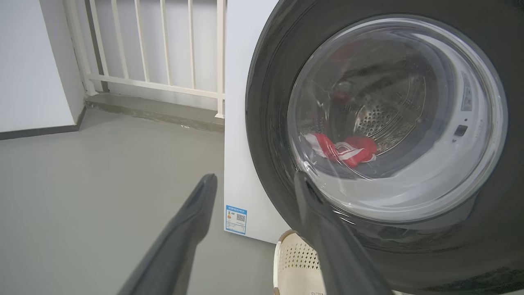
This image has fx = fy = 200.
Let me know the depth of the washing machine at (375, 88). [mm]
381 mm
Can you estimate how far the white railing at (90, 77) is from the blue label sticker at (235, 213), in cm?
129.3 cm
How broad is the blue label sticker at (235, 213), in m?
0.056 m
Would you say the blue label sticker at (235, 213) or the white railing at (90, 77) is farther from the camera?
the white railing
